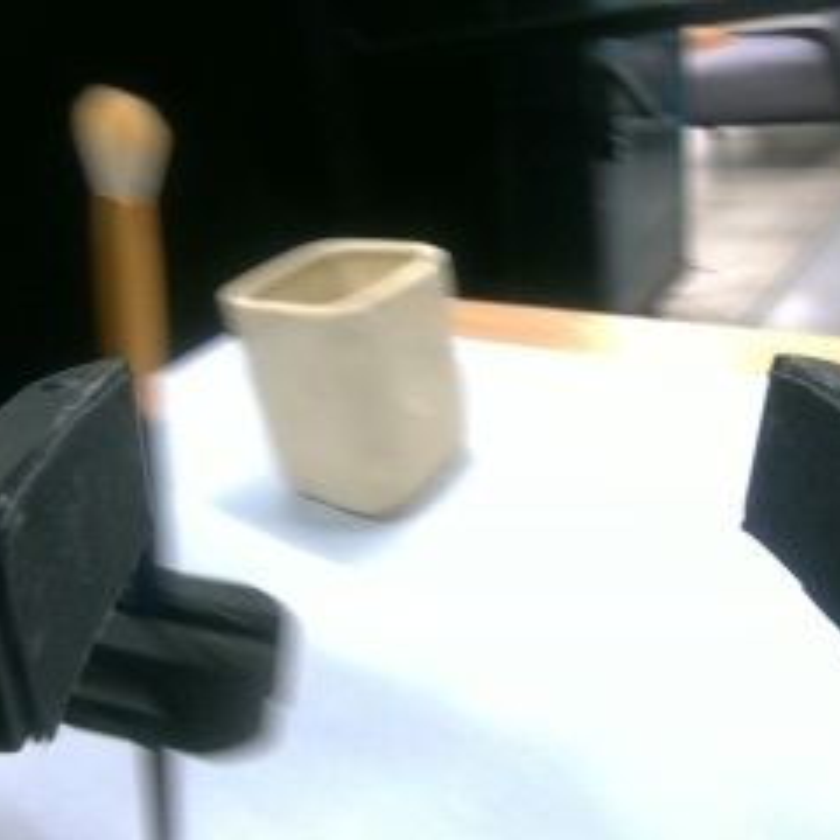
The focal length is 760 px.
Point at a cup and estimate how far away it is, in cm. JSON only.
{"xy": [337, 309], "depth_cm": 30.1}
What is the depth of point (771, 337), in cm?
47.9
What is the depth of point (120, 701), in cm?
14.1
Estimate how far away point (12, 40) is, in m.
0.970
